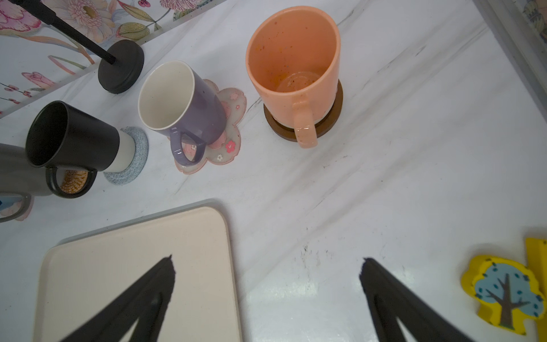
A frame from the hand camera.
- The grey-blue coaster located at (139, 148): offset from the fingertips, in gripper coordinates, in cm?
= left by 22, down by 5 and forward by 26
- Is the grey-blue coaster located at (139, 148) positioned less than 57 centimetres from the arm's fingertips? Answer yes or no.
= yes
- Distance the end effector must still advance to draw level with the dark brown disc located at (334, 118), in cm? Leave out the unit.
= 18
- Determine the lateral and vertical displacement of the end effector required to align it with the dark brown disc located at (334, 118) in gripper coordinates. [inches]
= right by 4 and up by 1
